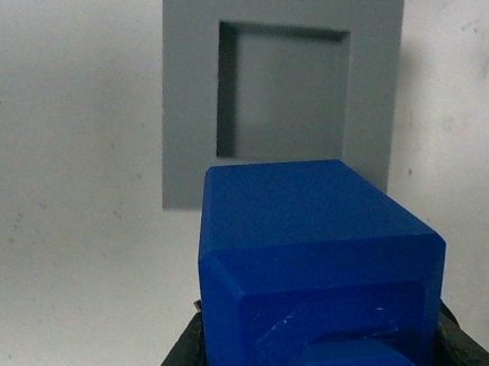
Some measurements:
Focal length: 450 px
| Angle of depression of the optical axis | 80° |
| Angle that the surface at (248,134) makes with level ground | 15° |
